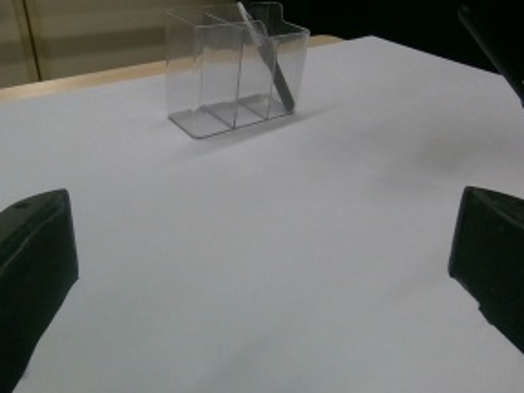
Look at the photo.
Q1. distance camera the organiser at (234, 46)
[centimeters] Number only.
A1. 33.0

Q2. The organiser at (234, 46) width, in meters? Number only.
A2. 0.132

